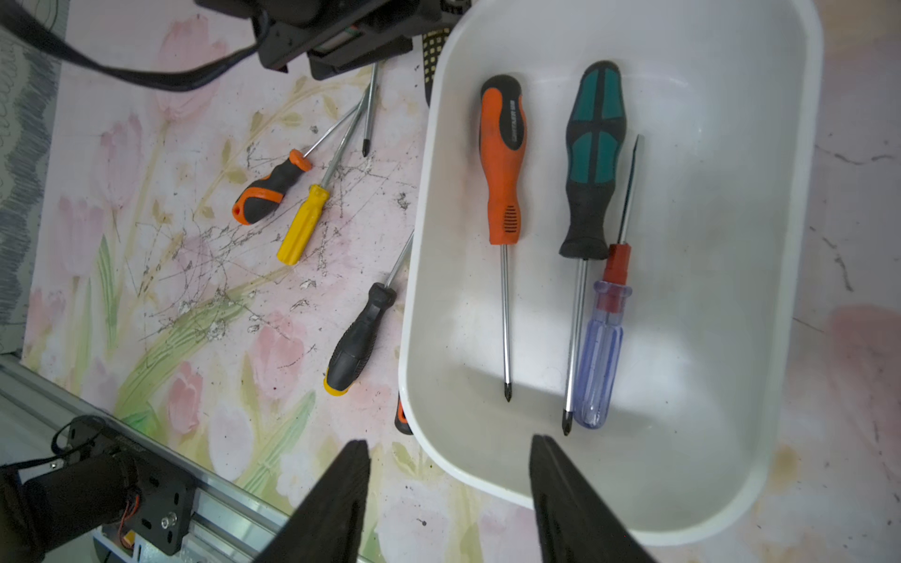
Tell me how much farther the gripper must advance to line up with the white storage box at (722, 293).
8.0 centimetres
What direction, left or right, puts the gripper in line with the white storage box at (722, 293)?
right
